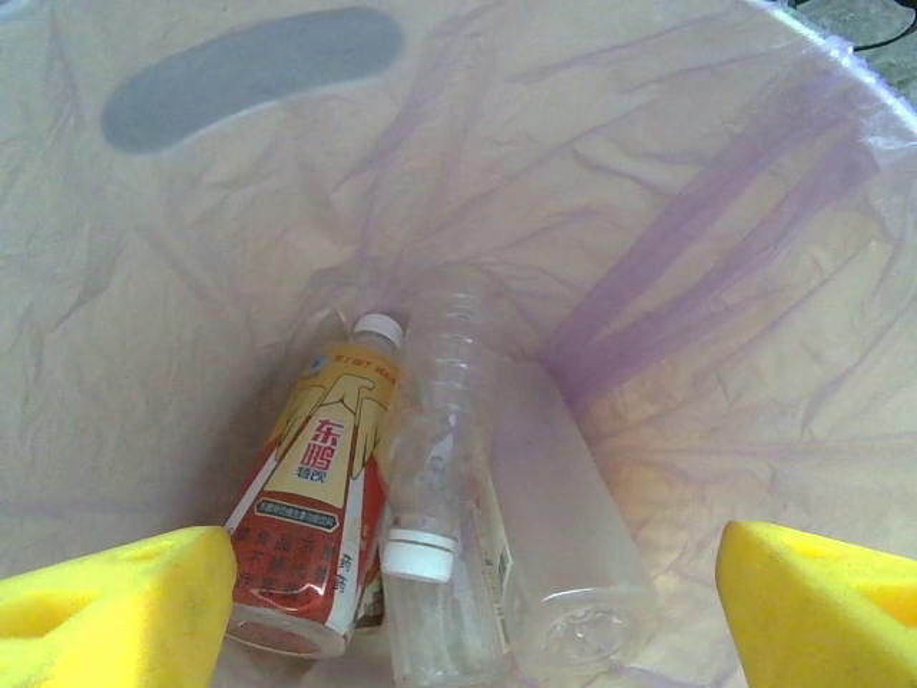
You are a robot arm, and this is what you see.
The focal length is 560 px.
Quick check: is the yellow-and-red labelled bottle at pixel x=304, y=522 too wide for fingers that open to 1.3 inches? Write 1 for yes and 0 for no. 1
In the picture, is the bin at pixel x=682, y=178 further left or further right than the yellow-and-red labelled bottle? Right.
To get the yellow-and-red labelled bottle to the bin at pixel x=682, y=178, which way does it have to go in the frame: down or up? Up.
